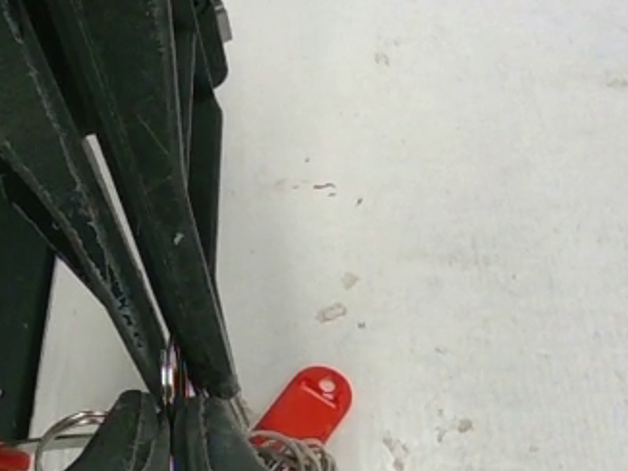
From the lens, the spot at column 489, row 298 is about 0.33 metres away.
From the lens, the spot at column 627, row 415 is about 0.30 metres away.
From the lens, the spot at column 91, row 172 is about 0.15 metres away.
From the lens, the spot at column 89, row 267 is about 0.14 metres away.
